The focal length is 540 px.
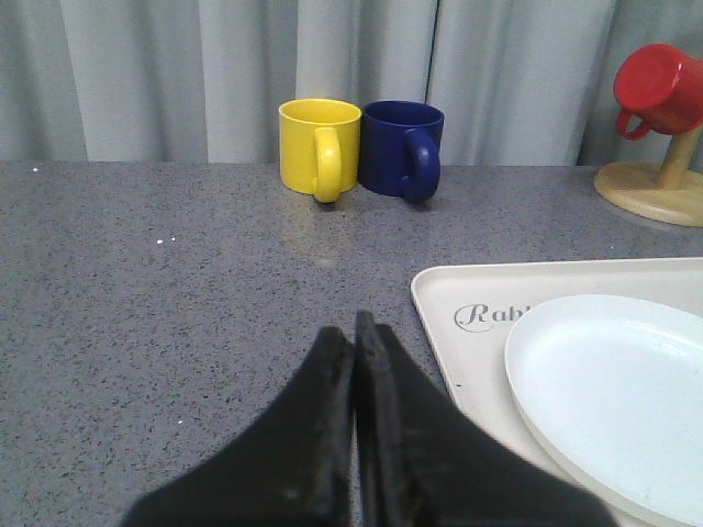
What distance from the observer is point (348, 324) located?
0.393 metres

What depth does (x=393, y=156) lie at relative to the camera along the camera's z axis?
1.826 ft

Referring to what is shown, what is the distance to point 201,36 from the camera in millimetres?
564

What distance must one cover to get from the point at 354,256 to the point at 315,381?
1.258ft

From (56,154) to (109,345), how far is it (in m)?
0.392

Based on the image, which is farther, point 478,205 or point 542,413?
point 478,205

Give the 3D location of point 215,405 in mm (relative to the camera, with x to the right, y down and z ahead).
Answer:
(-81, 99, 322)

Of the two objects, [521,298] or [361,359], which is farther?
[521,298]

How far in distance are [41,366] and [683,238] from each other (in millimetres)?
559

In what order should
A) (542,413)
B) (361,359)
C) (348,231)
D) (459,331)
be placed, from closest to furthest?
(361,359)
(542,413)
(459,331)
(348,231)

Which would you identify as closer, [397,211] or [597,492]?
[597,492]

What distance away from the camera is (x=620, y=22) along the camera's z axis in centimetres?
62.3

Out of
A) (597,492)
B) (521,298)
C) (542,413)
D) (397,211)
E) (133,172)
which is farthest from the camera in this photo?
(133,172)

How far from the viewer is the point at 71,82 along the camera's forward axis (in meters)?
0.603

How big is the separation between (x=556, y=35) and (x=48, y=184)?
57.2cm

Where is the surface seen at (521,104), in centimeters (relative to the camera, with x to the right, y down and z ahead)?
(20.2, -16.1, 64.8)

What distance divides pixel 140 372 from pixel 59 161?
1.268 feet

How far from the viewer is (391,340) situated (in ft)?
0.355

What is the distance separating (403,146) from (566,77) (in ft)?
0.761

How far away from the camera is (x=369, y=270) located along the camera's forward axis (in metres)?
0.456

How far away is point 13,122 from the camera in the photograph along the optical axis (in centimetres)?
61.8

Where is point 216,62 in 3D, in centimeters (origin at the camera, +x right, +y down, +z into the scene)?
(-14.5, -18.9, 57.9)

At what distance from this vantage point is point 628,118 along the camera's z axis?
1.813 ft
